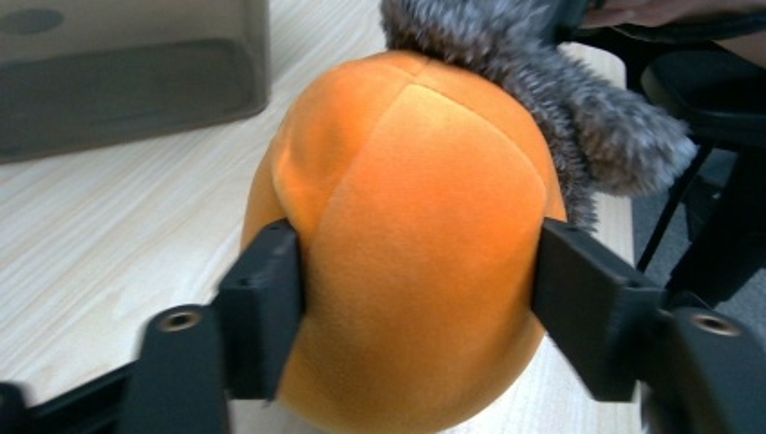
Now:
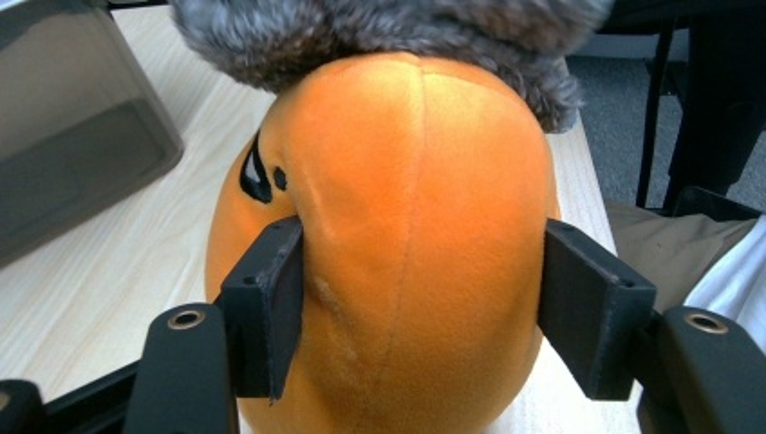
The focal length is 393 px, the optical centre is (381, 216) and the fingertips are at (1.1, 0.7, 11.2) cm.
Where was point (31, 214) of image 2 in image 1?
[120, 112]
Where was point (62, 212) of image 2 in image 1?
[146, 120]
